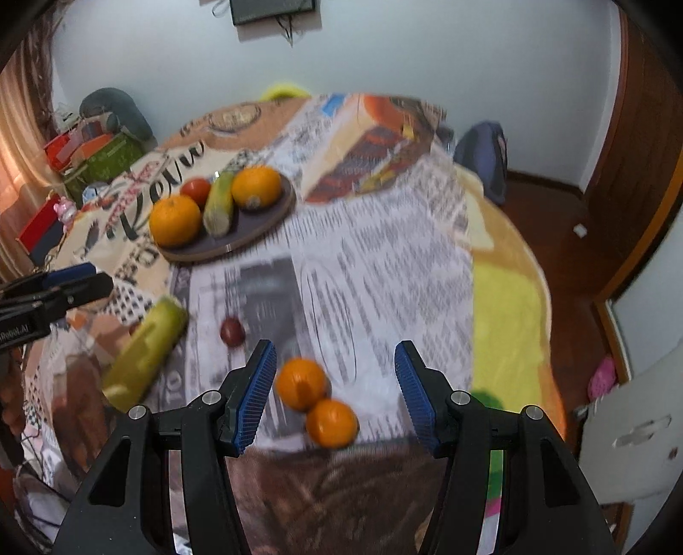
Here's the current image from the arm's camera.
So which is further, point (408,119) or point (423,254)? Answer in JSON.
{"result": "point (408,119)"}
Tell me the distance from the camera to point (352,412). (in inches) Answer in JSON.
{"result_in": 6.3}
Is point (170,420) further away from the camera than point (521,229)? Answer in JSON.
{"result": false}
What is the distance between the camera and point (357,393)? (in inches) Answer in JSON.
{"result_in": 7.1}
Now find how far point (521,229) is from point (170,420). (in inches) Answer in JSON.
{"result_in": 59.1}
If I'm looking through this camera, how far away is point (309,404)? (in inches) Answer in JSON.
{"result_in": 6.4}
